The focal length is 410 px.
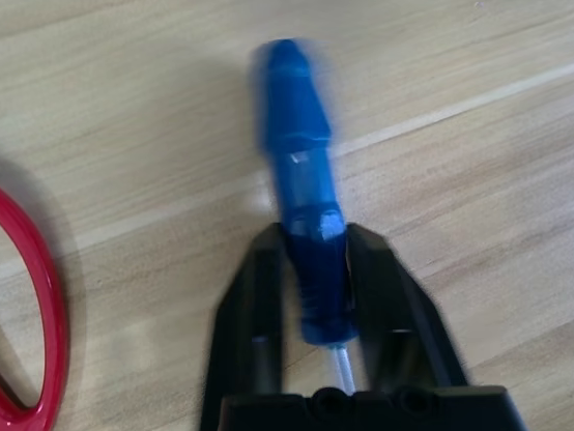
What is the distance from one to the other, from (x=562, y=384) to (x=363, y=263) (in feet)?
0.391

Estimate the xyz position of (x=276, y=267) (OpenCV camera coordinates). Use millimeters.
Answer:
(-3, 14, 105)

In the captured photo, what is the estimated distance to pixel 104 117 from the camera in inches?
5.65

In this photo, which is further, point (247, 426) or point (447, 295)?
point (447, 295)

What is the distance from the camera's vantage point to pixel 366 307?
0.095 metres

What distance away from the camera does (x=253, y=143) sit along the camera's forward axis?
14.9cm

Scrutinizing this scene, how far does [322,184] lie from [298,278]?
0.104ft

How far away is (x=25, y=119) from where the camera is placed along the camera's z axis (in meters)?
0.143

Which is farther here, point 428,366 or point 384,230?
point 384,230

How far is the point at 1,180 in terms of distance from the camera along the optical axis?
142mm

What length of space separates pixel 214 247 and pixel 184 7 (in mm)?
85

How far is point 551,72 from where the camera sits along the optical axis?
0.526 feet

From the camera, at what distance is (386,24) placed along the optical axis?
154 mm

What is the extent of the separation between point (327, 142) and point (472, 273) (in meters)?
0.078

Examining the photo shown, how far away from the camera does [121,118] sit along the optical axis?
0.472 ft

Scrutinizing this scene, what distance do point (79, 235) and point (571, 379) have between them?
0.646ft

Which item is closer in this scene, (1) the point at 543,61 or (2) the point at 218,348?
(2) the point at 218,348

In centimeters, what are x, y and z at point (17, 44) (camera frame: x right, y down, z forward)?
(-9.2, -5.8, 14.4)

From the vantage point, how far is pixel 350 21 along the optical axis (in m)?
0.154

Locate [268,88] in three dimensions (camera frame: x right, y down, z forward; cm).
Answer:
(-0.6, -4.3, 14.0)

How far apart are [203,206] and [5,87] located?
7.8 cm
